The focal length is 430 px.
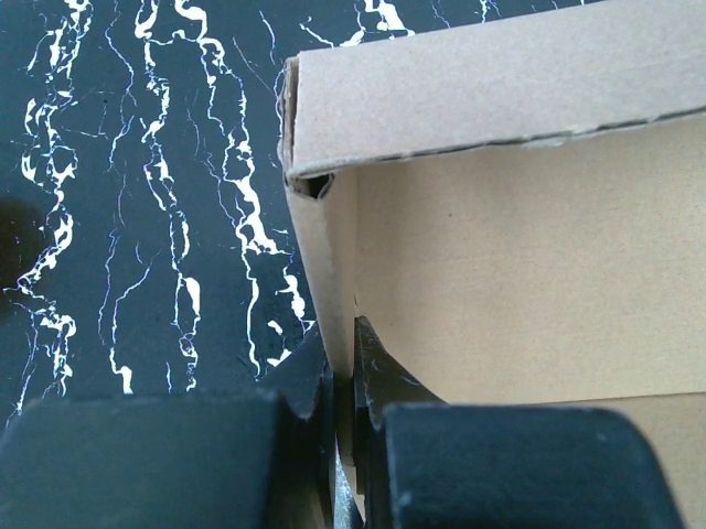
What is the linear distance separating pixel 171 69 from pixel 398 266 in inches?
11.00

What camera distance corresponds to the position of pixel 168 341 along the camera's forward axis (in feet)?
0.929

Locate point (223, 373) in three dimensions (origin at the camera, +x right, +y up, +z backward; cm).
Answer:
(-8.3, -6.6, -27.0)

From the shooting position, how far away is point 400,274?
0.577 feet

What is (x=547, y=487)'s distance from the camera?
0.030 meters

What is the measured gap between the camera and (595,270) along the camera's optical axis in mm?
177

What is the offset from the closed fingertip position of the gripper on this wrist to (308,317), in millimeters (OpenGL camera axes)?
(-27, -11, -118)

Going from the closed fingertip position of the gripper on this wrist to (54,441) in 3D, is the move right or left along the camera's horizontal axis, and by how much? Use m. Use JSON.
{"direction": "left", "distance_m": 0.021}

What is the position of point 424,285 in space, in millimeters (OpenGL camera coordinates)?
(29, -7, -179)

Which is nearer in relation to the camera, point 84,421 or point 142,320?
point 84,421

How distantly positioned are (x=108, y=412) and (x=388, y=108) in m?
0.076

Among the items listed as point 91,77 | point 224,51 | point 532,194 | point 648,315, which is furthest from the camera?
point 91,77

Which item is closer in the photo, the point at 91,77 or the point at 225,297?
the point at 225,297

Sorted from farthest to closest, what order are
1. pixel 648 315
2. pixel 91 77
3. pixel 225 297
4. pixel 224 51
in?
pixel 91 77 > pixel 224 51 > pixel 225 297 > pixel 648 315

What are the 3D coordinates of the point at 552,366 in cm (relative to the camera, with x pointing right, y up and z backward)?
(9.5, -4.7, -20.6)

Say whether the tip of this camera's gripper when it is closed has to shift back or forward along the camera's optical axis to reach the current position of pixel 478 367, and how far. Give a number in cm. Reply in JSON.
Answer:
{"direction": "forward", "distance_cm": 5.5}

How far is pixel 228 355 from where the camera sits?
0.893ft

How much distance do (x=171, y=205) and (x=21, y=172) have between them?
149 millimetres

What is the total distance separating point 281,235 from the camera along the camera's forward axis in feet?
0.931

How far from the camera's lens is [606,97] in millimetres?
79

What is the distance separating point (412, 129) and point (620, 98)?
38mm

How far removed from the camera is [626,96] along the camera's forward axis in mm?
78

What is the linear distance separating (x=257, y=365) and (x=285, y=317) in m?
0.034

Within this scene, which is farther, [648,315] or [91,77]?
[91,77]

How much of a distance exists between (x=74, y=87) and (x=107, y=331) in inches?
8.44

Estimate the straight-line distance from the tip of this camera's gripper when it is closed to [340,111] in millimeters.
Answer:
79

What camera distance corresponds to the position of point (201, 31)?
1.119 ft
